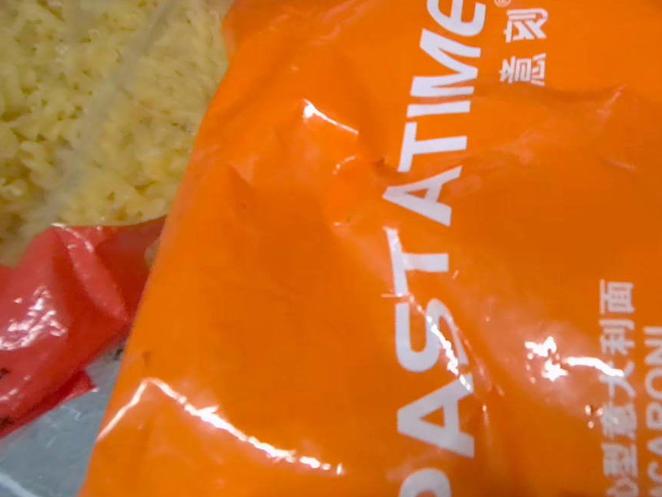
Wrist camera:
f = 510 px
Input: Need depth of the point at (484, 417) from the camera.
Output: Around 0.093 metres.
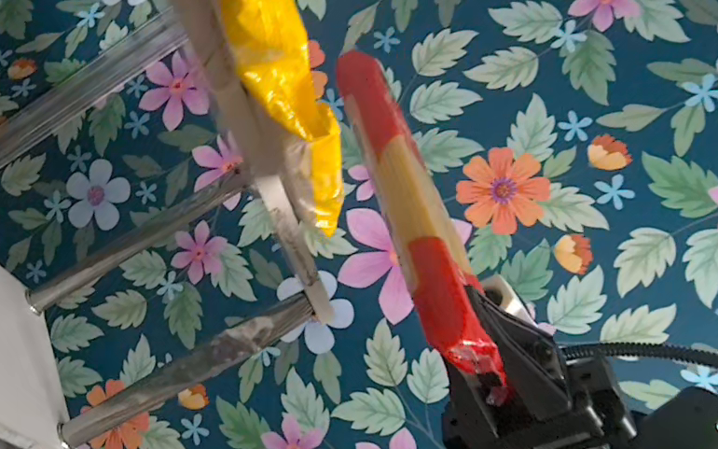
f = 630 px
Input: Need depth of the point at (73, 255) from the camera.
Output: Around 0.742 metres.
